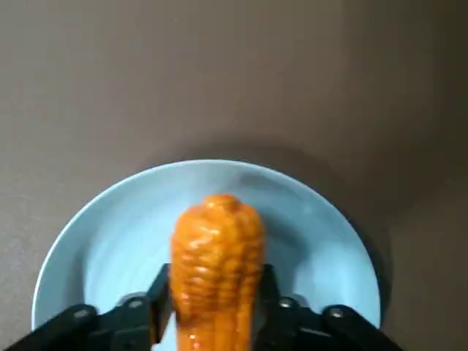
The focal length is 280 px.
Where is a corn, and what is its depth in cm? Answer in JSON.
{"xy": [216, 252], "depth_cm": 11.4}
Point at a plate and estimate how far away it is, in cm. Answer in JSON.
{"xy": [103, 241], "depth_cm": 15.3}
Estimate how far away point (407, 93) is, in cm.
15.1
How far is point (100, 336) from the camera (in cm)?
9.3
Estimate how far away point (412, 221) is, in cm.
16.4
